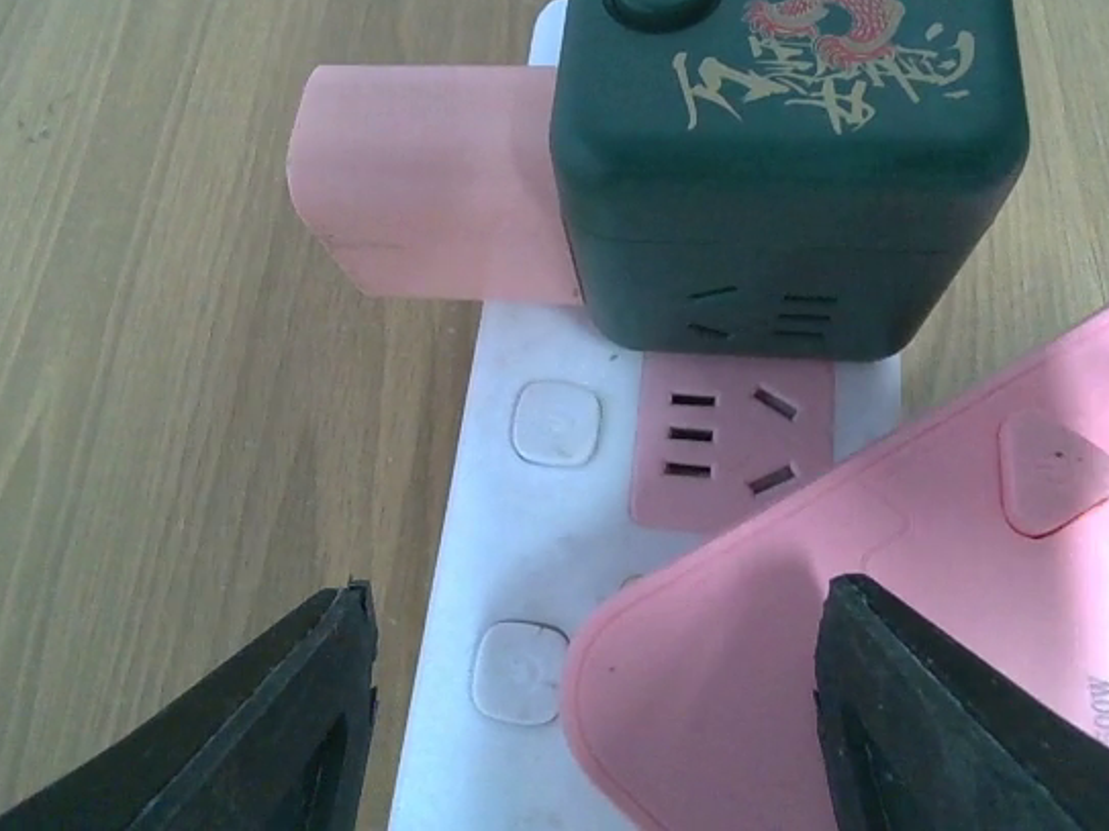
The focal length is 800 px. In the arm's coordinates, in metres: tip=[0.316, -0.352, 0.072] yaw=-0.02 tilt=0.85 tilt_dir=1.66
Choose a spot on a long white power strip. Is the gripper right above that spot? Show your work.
Long white power strip: pixel (544, 540)
Spot straight below the gripper: (597, 638)
Error right in the picture: about -0.012 m
Error up in the picture: about 0.018 m
Picture right, in the arm's axes = (cos(yaw), sin(yaw)) = (cos(-0.02), sin(-0.02)) = (1.000, -0.020)
Picture up, in the arm's axes = (-sin(yaw), cos(yaw)) = (0.020, 1.000)
Move = error right * picture right + error up * picture up = -0.012 * (1.000, -0.020) + 0.018 * (0.020, 1.000) = (-0.012, 0.018) m
Goal = tip + move = (0.316, -0.352) + (-0.012, 0.018) = (0.304, -0.334) m
Distance to move = sqrt((-0.012)^2 + 0.018^2) = 0.022 m
Lined up (within 0.02 m)? 0.022 >= 0.02, so no
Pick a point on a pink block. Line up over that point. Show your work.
Pink block: pixel (421, 182)
Spot straight below the gripper: (597, 638)
Error right in the picture: about -0.023 m
Error up in the picture: about 0.064 m
Picture right, in the arm's axes = (cos(yaw), sin(yaw)) = (cos(-0.02), sin(-0.02)) = (1.000, -0.020)
Picture up, in the arm's axes = (-sin(yaw), cos(yaw)) = (0.020, 1.000)
Move = error right * picture right + error up * picture up = -0.023 * (1.000, -0.020) + 0.064 * (0.020, 1.000) = (-0.022, 0.064) m
Goal = tip + move = (0.316, -0.352) + (-0.022, 0.064) = (0.294, -0.288) m
Distance to move = sqrt((-0.022)^2 + 0.064^2) = 0.068 m
Lined up before moving (within 0.02 m)? 0.068 >= 0.02, so no
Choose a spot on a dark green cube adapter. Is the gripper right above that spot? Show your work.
Dark green cube adapter: pixel (789, 117)
Spot straight below the gripper: (597, 638)
Error right in the picture: about 0.027 m
Error up in the picture: about 0.056 m
Picture right, in the arm's axes = (cos(yaw), sin(yaw)) = (cos(-0.02), sin(-0.02)) = (1.000, -0.020)
Picture up, in the arm's axes = (-sin(yaw), cos(yaw)) = (0.020, 1.000)
Move = error right * picture right + error up * picture up = 0.027 * (1.000, -0.020) + 0.056 * (0.020, 1.000) = (0.028, 0.055) m
Goal = tip + move = (0.316, -0.352) + (0.028, 0.055) = (0.344, -0.297) m
Distance to move = sqrt(0.028^2 + 0.055^2) = 0.062 m
Lined up (within 0.02 m)? 0.062 >= 0.02, so no
